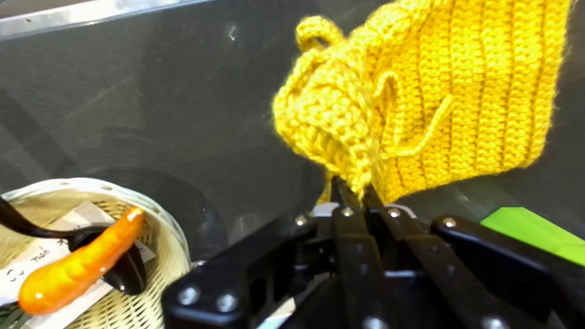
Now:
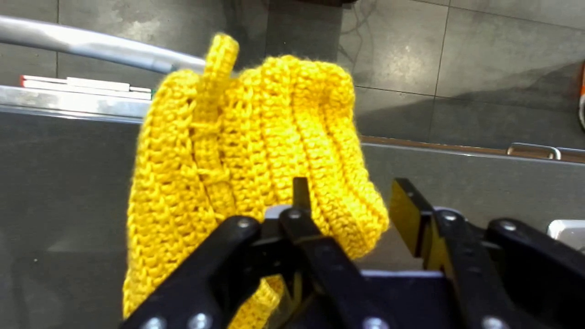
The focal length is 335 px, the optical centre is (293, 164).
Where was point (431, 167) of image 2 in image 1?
out of view
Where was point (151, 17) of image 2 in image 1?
out of view
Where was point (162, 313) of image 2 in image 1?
on the gripper
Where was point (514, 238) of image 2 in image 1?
on the gripper
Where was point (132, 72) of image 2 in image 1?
out of view
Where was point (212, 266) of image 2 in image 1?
on the gripper
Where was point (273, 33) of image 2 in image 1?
out of view
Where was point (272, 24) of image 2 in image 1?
out of view
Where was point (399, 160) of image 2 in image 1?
out of view
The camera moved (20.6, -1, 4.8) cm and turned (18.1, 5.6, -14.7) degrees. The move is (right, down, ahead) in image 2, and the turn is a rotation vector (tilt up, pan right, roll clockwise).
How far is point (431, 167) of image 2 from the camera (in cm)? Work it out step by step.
In image 1: out of view, so can't triangulate
Depth by eye ≈ 27.3 cm
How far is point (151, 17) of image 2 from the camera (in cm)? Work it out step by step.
In image 1: out of view, so can't triangulate
Depth by eye ≈ 101.0 cm
